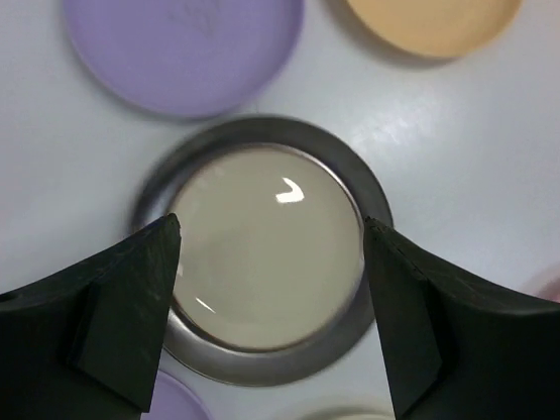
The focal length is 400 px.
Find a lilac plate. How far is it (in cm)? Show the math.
Position in the image: (184, 21)
Edge pixels: (67, 26), (301, 26)
Apparent span = 301 - 67 = 234 px
Real span ≈ 19.3 cm
Depth = focal length * real span / apparent span = 400 * 19.3 / 234 = 33.0 cm
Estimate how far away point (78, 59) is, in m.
0.334
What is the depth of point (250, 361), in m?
0.329
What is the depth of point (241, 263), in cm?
34.6
